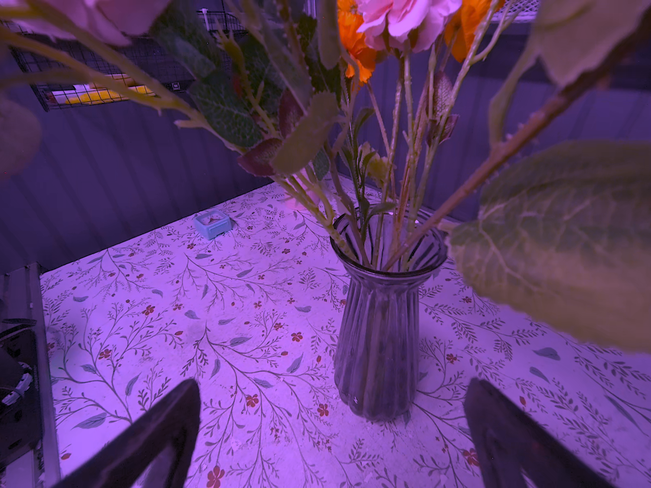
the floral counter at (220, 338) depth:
41.8 cm.
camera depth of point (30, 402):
35.4 cm.
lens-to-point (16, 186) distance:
53.1 cm.
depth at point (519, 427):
7.1 cm.
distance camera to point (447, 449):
29.1 cm.
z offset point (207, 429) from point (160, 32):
22.9 cm.
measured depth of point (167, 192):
70.2 cm.
